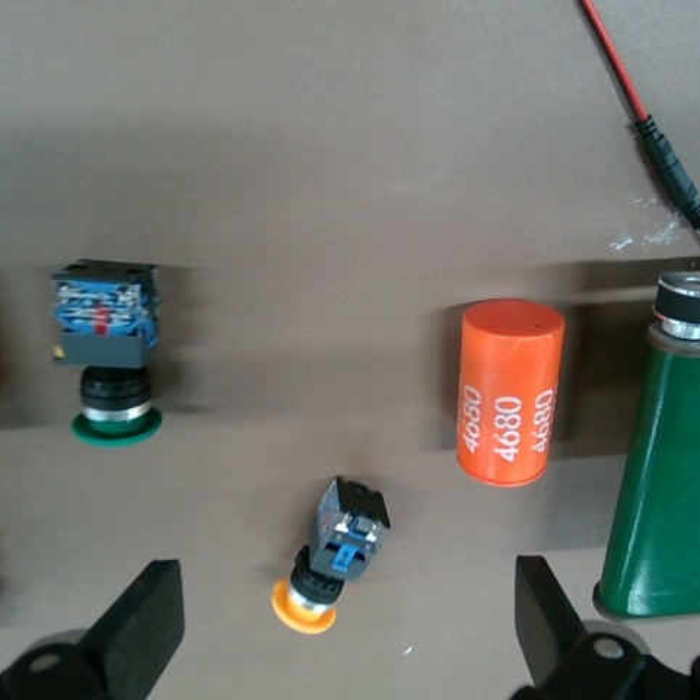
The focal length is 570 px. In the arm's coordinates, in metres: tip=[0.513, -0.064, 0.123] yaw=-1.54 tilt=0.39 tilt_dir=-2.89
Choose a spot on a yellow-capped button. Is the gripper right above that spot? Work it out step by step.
Yellow-capped button: pixel (328, 557)
Going straight down, the gripper lands at: (341, 361)
Error right in the image ≈ -0.013 m
Error up in the image ≈ -0.095 m
Image right, in the arm's axes = (cos(yaw), sin(yaw)) = (cos(-1.54), sin(-1.54)) = (0.031, -1.000)
Image up, in the arm's axes = (-sin(yaw), cos(yaw)) = (1.000, 0.031)
Move = error right · image right + error up · image up = -0.013 · (0.031, -1.000) + (-0.095) · (1.000, 0.031) = (-0.095, 0.010) m
New position = tip + move = (0.513, -0.064) + (-0.095, 0.010) = (0.418, -0.054) m
Distance to move = √((-0.095)² + 0.010²) = 0.096 m
Lined up (within 0.02 m)? 0.096 ≥ 0.02, so no
